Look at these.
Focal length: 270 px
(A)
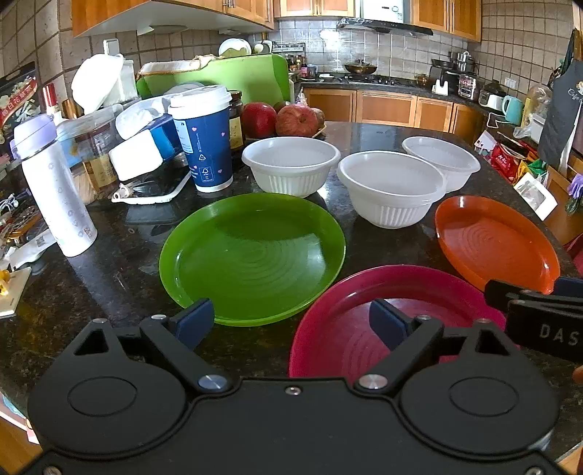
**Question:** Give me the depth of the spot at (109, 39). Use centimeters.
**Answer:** 61.5

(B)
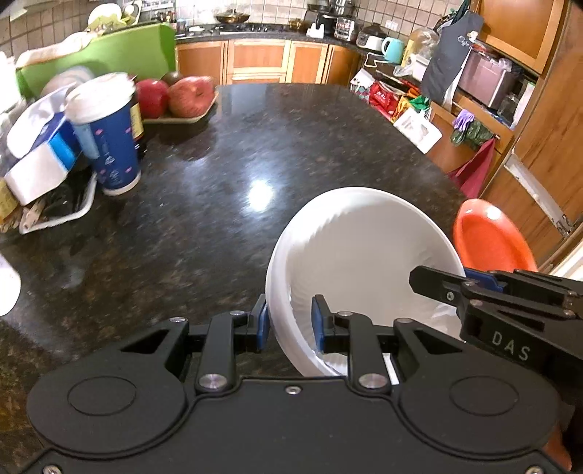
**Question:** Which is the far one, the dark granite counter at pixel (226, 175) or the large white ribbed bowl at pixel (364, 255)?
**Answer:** dark granite counter

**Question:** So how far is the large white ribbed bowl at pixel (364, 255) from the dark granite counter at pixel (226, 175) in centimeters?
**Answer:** 24.3

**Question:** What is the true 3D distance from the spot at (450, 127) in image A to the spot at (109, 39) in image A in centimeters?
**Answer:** 278.3

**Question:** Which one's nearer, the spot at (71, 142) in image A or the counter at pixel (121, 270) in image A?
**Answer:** counter at pixel (121, 270) in image A

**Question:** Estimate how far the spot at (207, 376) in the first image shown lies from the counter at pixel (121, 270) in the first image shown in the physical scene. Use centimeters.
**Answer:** 27.1

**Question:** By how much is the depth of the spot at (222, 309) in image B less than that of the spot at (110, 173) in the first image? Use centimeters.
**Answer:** 12.5

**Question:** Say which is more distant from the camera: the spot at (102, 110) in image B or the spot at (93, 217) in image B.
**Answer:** spot at (93, 217) in image B

